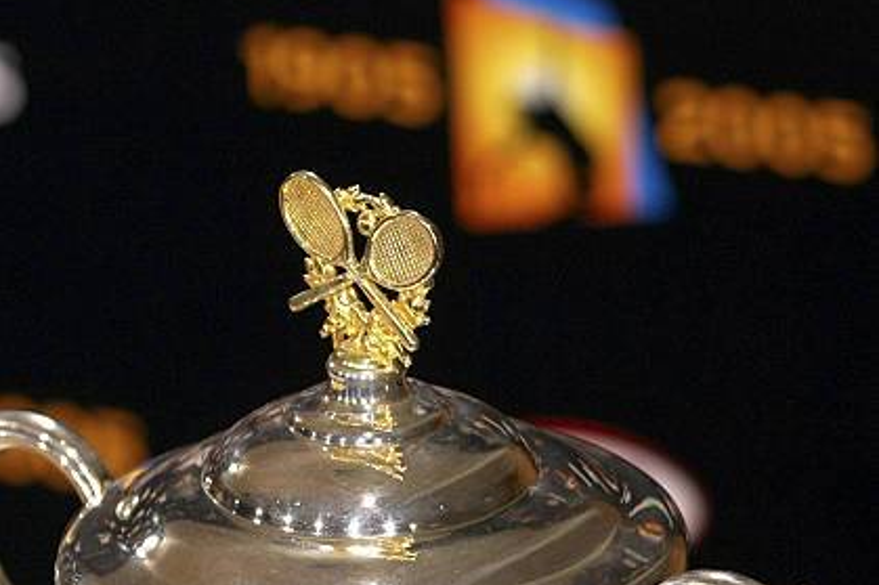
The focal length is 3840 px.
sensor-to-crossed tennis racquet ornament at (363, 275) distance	1.26 m
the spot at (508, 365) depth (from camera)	1.57 m
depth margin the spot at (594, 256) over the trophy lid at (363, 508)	0.31 m
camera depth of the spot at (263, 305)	1.60 m
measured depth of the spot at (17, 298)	1.63 m
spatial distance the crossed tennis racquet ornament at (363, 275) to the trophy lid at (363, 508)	0.08 m
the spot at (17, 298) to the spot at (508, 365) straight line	0.22 m
